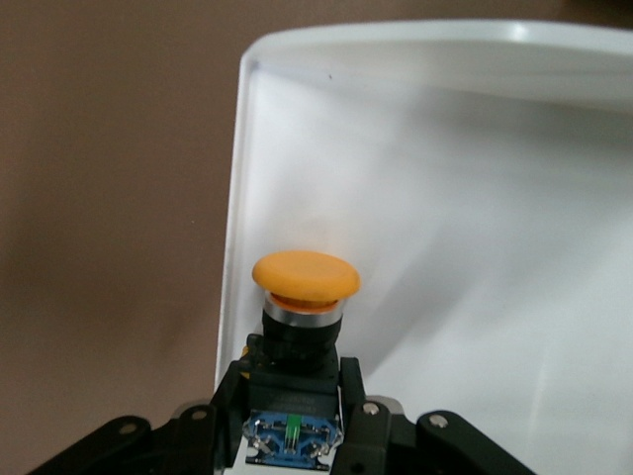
Judging from the image, the orange-yellow cap at (307, 277) is about 3.9 cm long.
The orange-yellow cap at (307, 277) has a depth from the camera of 13.8 cm.
